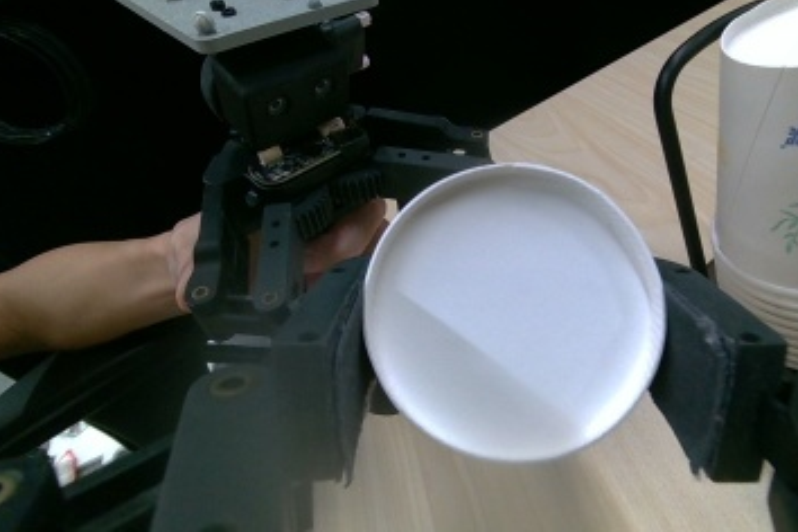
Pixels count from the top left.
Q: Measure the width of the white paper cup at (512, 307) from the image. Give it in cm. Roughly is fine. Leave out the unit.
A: 5
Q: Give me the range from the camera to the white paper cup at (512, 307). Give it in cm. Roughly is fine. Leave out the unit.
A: 8
